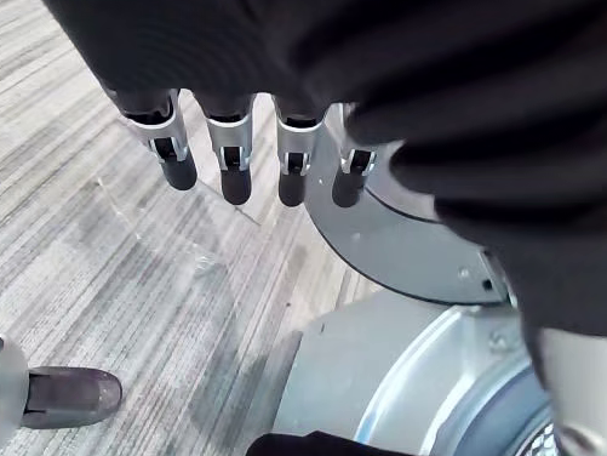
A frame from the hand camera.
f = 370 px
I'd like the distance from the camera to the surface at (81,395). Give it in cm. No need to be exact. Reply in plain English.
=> 42 cm, roughly.
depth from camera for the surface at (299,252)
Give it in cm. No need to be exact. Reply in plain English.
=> About 72 cm from the camera.
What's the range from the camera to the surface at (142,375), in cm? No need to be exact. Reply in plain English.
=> Approximately 48 cm.
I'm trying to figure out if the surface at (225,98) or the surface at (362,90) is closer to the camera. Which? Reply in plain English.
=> That's the surface at (362,90).
